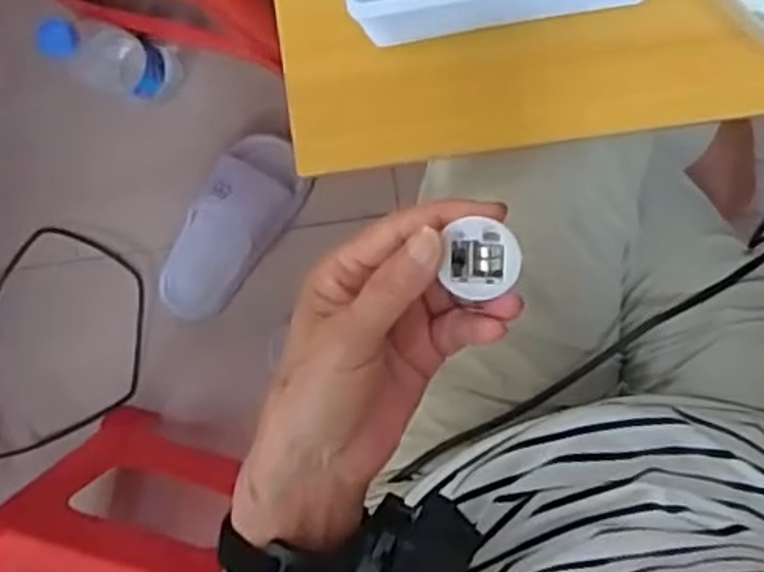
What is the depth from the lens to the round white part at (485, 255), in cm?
33.0
